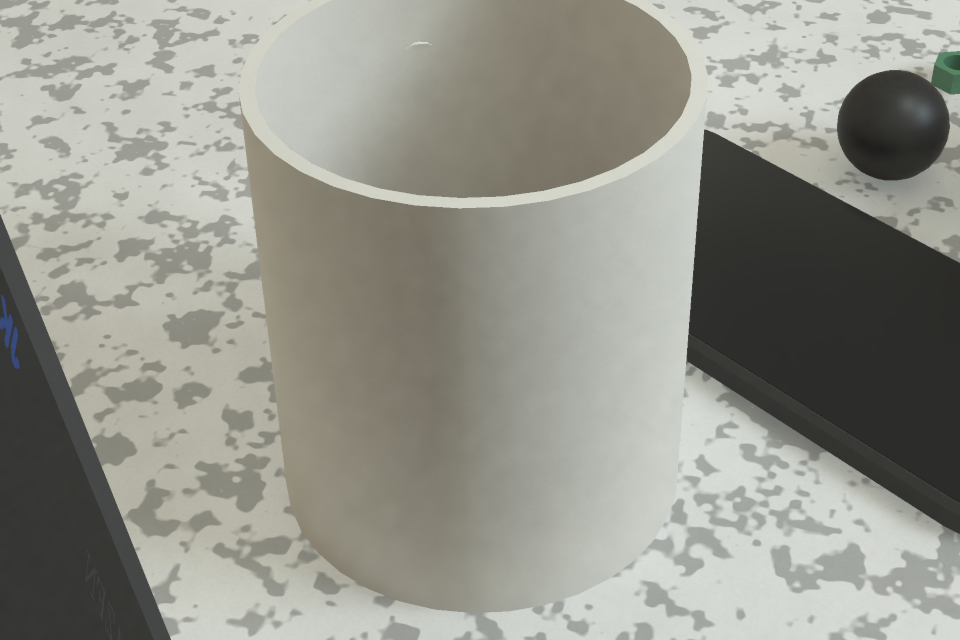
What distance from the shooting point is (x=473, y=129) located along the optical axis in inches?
14.76

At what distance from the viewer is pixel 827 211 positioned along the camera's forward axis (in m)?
0.442

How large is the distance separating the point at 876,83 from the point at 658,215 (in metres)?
0.169

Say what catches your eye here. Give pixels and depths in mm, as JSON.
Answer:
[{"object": "mug", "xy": [477, 319], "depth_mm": 301}]

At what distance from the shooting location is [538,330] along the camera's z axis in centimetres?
30.4

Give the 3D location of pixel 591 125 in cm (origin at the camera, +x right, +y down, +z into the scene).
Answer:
(2.4, -4.1, 36.5)

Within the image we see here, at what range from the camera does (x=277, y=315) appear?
33.0 cm

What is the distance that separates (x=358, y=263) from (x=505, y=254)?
0.027 m

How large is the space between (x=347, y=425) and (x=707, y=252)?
0.136m

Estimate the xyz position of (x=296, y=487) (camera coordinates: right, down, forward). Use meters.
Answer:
(-0.038, 0.035, 0.359)

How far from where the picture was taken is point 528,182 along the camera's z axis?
38.2 cm

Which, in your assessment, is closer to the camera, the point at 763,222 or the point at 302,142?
the point at 302,142

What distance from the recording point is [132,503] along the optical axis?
0.375 m

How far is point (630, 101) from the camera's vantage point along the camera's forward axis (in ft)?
1.157

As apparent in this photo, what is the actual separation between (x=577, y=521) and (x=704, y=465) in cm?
5.3

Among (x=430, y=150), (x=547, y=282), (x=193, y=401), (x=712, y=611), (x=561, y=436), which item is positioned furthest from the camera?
(x=193, y=401)

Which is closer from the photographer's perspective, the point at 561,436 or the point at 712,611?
the point at 561,436

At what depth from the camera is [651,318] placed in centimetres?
32.0
